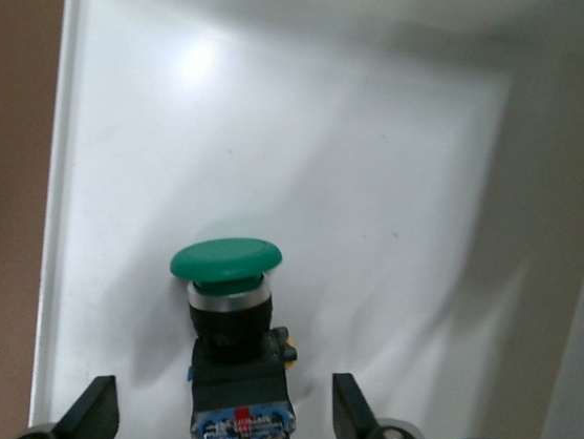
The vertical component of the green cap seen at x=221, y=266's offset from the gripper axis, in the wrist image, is 2.0 inches up.
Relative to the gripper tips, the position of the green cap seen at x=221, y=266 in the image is higher.
